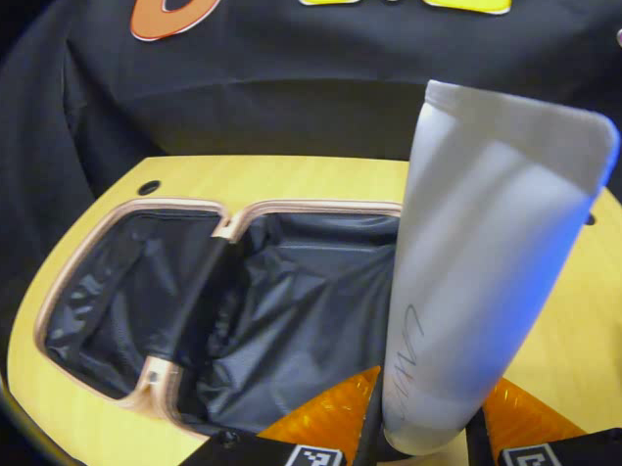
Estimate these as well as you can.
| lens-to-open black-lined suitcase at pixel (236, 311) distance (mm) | 314 |
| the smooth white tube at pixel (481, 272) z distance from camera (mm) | 51 |
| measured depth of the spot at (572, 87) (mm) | 326 |
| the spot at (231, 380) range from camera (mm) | 254 |
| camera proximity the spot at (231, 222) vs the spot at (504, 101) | spot at (504, 101) |
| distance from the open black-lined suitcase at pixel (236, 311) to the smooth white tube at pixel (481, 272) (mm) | 298 |
